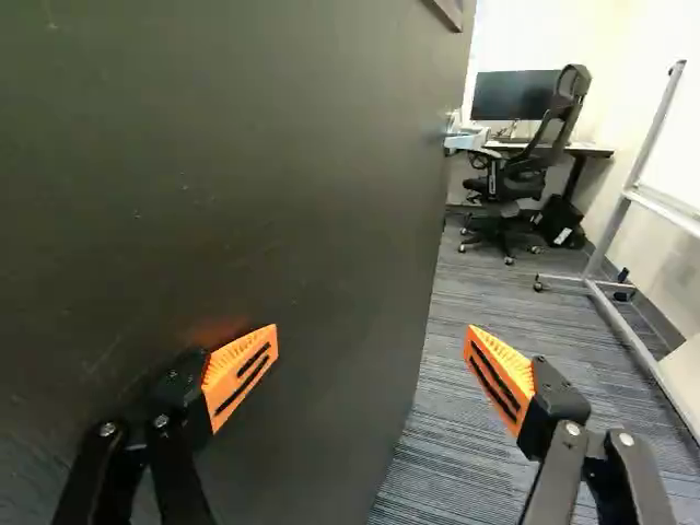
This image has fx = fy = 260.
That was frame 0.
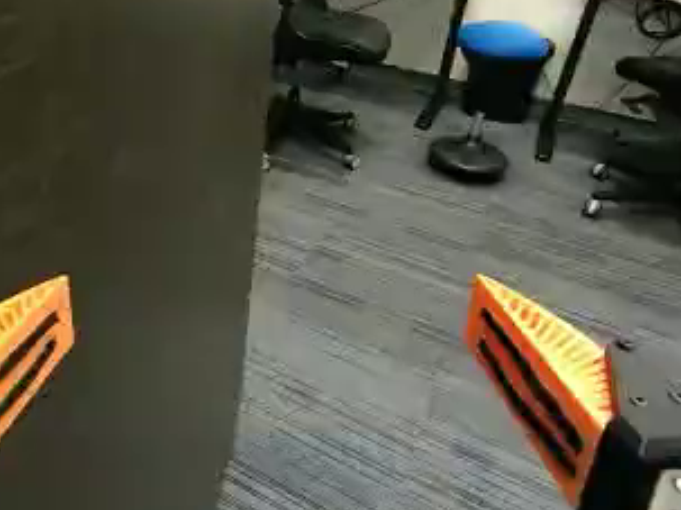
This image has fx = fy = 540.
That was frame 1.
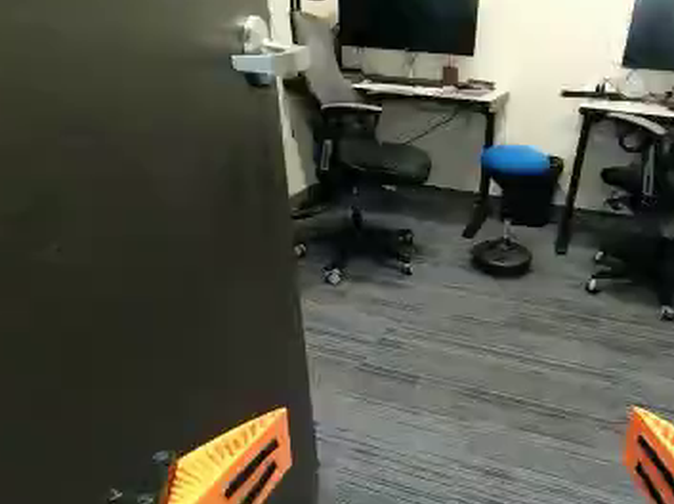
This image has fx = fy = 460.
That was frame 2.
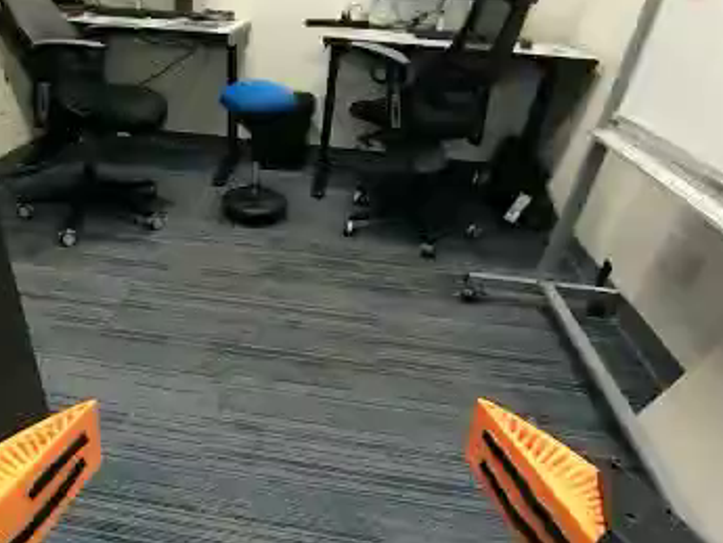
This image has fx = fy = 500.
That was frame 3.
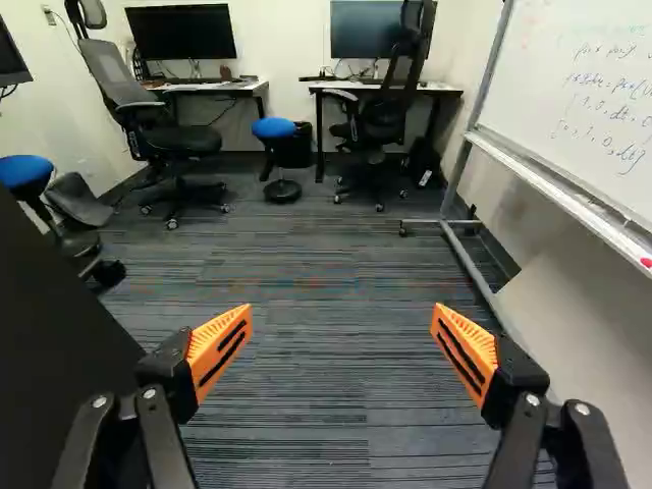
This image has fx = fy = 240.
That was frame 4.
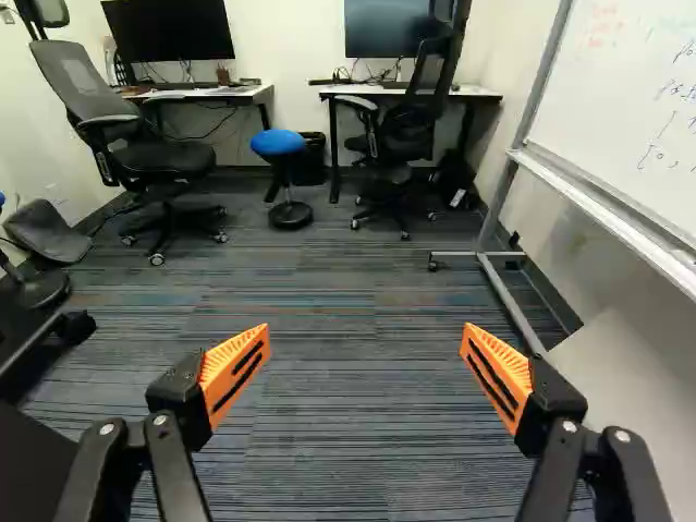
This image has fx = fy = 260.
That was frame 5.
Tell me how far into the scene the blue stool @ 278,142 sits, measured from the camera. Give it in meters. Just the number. 1.55
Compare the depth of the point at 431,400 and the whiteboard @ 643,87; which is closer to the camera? whiteboard @ 643,87
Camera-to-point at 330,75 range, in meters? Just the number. 2.18
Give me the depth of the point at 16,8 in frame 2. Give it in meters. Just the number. 0.35
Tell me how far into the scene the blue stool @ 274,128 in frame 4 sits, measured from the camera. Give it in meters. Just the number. 1.69
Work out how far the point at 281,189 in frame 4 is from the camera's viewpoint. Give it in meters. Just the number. 2.06
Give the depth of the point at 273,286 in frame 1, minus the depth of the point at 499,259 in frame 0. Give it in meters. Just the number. -0.53
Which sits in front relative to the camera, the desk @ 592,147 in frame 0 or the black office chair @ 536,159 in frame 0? black office chair
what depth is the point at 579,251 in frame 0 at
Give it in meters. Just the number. 2.22
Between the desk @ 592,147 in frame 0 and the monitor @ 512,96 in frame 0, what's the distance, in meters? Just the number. 0.76
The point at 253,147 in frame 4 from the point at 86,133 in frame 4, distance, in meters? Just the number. 1.39
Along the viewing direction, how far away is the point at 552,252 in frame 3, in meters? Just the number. 1.97
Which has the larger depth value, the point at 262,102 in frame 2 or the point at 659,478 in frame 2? point at 262,102 in frame 2
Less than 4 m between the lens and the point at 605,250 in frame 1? Yes.
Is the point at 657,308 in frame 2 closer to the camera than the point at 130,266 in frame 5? No.
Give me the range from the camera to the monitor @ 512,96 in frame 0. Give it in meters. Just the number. 2.18
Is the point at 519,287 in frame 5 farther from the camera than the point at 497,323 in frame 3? No.
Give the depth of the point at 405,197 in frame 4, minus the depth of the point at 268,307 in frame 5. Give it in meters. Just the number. 0.84
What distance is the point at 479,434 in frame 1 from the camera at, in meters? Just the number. 1.31
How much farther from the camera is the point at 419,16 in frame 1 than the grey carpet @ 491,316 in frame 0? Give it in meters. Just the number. 1.36
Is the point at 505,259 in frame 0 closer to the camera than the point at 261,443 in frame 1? No.
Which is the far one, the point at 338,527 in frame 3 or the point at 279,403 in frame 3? point at 279,403 in frame 3
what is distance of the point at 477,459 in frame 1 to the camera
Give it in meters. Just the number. 1.26
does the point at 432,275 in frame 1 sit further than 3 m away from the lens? No.
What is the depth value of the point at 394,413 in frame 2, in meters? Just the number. 1.40
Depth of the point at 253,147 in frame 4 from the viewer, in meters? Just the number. 2.74
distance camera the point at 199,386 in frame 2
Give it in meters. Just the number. 0.55
